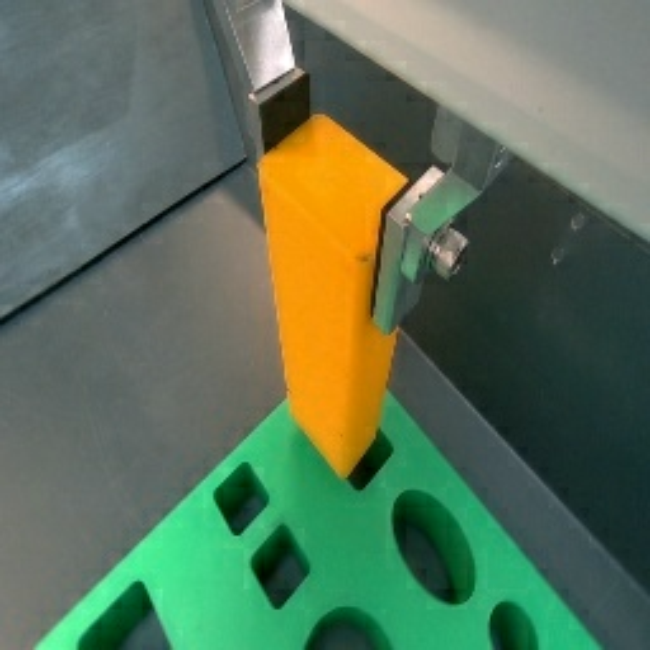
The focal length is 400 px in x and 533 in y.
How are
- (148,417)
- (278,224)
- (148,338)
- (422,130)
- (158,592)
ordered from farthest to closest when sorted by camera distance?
(148,338)
(148,417)
(422,130)
(158,592)
(278,224)

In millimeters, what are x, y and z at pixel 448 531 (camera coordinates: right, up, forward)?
(84, -100, 254)

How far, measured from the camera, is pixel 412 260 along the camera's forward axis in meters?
0.114

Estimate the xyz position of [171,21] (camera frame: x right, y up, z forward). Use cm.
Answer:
(-15.6, 24.2, 41.8)

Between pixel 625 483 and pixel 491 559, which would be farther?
pixel 625 483

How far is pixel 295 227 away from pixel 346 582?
6.45 inches

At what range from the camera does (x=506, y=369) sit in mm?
301

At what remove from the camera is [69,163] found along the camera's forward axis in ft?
1.243

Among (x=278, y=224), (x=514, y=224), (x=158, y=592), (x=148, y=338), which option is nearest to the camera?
(x=278, y=224)

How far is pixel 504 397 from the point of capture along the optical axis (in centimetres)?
30.8

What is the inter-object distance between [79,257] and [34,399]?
112mm

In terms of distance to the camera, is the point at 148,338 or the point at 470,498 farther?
the point at 148,338

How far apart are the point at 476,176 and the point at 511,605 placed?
0.203 meters

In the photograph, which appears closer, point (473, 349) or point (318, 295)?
point (318, 295)

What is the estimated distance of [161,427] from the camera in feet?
1.040

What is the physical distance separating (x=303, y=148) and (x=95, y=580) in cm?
26.4

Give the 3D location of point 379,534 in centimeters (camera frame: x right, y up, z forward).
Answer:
(3.7, -9.4, 23.6)

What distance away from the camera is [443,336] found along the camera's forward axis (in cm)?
33.4

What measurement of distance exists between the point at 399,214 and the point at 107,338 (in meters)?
0.324

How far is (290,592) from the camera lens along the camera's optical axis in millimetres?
264

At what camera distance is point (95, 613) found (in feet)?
0.708

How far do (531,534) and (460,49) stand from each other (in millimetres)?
293

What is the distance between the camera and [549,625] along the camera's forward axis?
0.215m
